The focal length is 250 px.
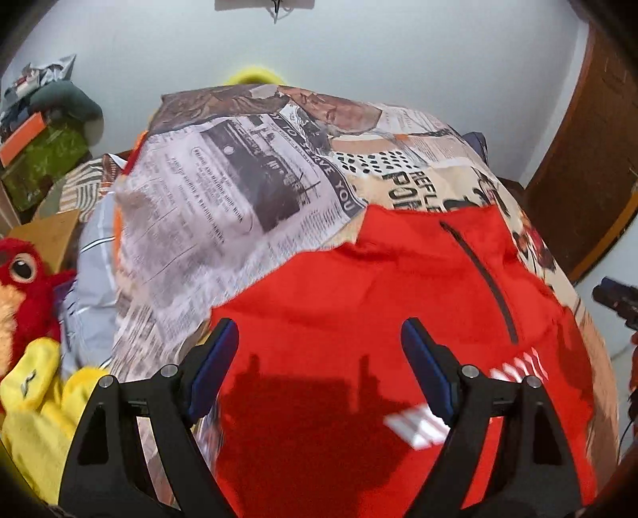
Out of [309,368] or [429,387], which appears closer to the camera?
[429,387]

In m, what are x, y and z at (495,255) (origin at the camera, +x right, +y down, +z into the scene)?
(0.217, -0.002, 0.245)

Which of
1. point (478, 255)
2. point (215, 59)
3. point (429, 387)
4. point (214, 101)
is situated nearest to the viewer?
point (429, 387)

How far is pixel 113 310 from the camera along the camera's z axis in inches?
7.87

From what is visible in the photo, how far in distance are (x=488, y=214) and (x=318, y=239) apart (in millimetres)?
243

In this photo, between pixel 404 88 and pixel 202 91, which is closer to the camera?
pixel 202 91

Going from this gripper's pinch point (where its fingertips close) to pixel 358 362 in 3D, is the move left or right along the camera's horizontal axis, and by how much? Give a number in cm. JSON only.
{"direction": "right", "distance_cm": 3.1}

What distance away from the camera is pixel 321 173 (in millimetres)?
312

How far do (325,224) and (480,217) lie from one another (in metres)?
0.216

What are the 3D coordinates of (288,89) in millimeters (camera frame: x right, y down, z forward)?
(-57, -305, 368)

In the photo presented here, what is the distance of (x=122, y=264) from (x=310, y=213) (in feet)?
0.788

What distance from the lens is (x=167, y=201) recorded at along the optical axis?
0.705 ft

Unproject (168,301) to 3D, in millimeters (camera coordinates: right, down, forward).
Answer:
(-172, 50, 236)

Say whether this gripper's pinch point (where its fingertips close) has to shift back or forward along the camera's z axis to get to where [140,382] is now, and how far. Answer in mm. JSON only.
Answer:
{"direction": "back", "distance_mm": 72}

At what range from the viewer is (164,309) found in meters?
0.234

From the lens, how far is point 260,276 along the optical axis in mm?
276

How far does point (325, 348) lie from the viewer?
0.190 m

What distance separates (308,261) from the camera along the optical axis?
247mm

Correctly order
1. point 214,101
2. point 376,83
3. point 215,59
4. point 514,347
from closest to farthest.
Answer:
point 514,347 < point 214,101 < point 215,59 < point 376,83

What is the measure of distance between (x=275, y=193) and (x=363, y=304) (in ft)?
0.531

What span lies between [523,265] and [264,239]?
0.385 meters

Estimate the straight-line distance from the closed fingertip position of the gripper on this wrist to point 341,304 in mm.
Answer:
83

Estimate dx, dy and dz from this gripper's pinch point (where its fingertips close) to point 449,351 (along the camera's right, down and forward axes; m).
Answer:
(0.050, 0.002, -0.051)

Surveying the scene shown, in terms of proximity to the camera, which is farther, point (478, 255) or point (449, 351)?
point (478, 255)

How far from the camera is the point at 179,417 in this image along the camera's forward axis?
0.049 metres

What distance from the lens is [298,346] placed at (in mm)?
192

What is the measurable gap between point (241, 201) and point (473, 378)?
260 mm
